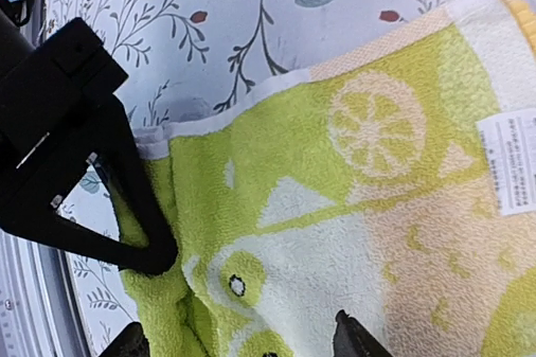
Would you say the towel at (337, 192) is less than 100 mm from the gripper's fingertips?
yes
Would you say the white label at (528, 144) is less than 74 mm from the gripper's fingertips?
no
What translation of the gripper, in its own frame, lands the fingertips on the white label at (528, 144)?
89 mm to the right, then 53 mm up, then 17 mm forward
